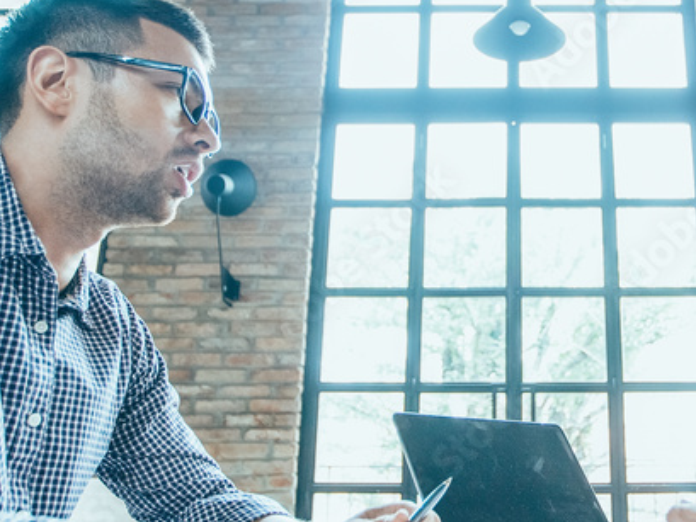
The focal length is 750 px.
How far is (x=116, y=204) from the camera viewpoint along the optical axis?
5.57 ft

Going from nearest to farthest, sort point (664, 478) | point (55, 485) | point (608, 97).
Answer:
point (55, 485), point (664, 478), point (608, 97)

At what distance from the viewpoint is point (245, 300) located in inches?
161

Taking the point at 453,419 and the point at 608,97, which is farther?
the point at 608,97

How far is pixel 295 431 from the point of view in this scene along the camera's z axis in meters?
3.84

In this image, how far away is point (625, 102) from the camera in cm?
415

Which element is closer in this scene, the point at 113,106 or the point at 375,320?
the point at 113,106

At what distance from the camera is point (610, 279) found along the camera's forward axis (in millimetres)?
3882

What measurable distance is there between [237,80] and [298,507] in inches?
92.7

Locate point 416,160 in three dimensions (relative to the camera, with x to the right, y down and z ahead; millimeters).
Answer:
(417, -577, 4339)

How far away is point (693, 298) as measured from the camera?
148 inches

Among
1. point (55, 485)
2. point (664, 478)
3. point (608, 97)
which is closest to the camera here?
point (55, 485)

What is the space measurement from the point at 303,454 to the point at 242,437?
316 millimetres

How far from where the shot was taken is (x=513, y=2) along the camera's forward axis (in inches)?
126

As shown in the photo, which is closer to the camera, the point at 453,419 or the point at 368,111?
the point at 453,419

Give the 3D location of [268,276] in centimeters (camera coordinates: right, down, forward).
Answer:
(-38, 8, 412)

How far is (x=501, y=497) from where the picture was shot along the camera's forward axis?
4.83 feet

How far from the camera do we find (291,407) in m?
3.88

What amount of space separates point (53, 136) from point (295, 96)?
287cm

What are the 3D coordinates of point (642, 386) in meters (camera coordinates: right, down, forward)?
(1.53, 0.66, 3.68)

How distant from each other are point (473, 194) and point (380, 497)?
1700mm

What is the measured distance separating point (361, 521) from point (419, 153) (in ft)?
11.2

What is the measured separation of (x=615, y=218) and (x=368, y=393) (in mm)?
1645
